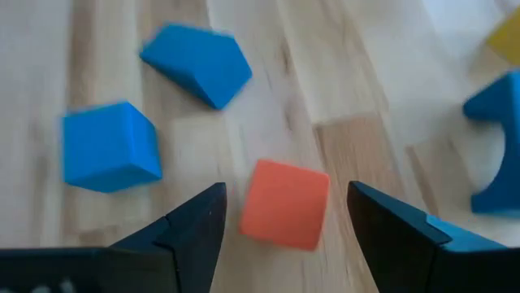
Which way do you shift the gripper sideways to widen the gap between it and the blue block at (196, 55)? Answer: Right
Picture-wise, is the orange cube at (286, 204) up or down from the blue block at (196, 55)? Answer: Down
Which way do you shift the gripper sideways to narrow the gap between it and the yellow block at (504, 37)? Answer: Right
